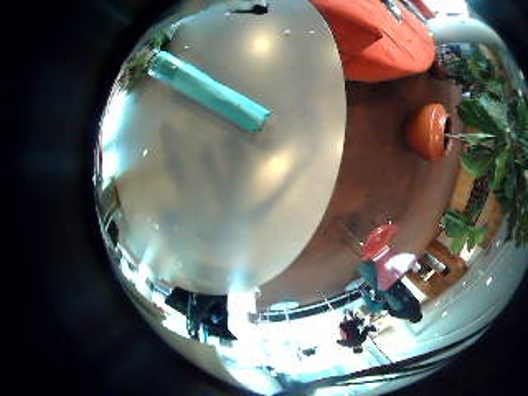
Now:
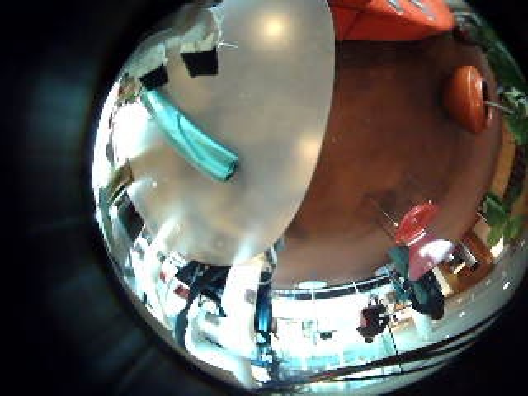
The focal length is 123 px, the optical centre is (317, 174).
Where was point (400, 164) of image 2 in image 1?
[363, 190]
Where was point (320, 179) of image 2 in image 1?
hidden
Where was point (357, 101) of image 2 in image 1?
hidden
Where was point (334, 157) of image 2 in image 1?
hidden
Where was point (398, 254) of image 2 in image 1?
[366, 270]
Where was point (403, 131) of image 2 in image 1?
[367, 162]
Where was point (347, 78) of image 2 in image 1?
hidden
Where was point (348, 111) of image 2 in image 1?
hidden
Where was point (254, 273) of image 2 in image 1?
[250, 298]
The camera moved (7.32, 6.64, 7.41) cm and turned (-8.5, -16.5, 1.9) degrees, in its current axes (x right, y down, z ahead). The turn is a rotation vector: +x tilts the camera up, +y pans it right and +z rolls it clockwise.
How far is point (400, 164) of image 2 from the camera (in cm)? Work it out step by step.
Match in image 1: (363, 190)
Lens distortion: too large to triangulate
Estimated depth ≈ 102.7 cm
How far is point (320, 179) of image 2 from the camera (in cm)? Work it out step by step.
Match in image 1: hidden, so can't triangulate
Estimated depth ≈ 102.1 cm
